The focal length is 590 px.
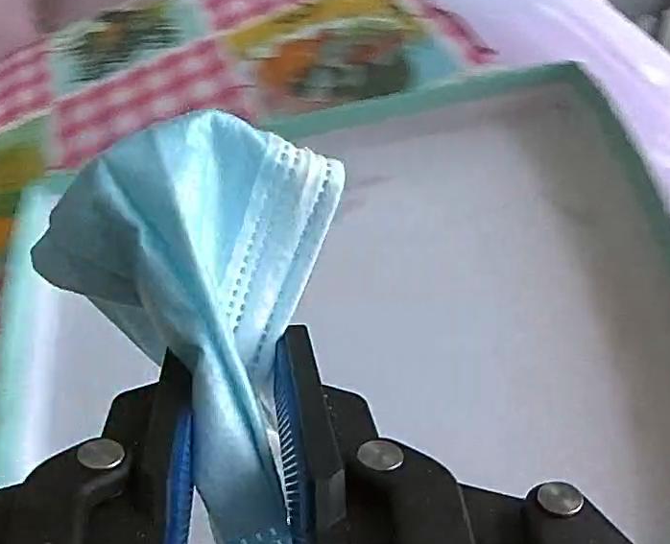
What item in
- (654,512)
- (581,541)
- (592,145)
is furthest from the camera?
(592,145)

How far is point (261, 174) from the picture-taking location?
10.9cm

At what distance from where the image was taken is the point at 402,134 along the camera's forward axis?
290 millimetres

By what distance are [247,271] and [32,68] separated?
37.5 cm

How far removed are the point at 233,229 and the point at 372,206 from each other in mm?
176

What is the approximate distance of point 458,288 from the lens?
9.96 inches

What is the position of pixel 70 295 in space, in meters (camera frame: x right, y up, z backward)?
(-0.132, -0.014, -0.277)

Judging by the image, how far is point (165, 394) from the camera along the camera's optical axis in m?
0.093

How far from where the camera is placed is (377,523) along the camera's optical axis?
75 mm

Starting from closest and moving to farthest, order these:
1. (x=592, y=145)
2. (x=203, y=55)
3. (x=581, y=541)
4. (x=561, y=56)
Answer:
(x=581, y=541) < (x=592, y=145) < (x=561, y=56) < (x=203, y=55)

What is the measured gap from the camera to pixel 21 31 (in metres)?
0.470

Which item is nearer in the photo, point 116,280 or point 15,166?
point 116,280

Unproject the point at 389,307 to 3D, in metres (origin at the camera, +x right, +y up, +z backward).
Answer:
(0.023, -0.015, -0.254)

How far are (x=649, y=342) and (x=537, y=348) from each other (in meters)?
0.051

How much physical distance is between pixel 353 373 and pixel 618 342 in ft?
0.371

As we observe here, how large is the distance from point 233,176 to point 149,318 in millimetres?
31

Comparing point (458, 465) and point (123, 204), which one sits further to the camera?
point (458, 465)

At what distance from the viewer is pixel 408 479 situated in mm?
78

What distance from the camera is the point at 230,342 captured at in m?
0.100

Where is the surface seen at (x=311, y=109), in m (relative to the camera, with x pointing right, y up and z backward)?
(-0.012, 0.090, -0.321)

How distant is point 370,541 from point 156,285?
0.056 metres

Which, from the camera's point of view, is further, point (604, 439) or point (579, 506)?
point (604, 439)

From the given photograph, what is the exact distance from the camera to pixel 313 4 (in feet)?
1.213
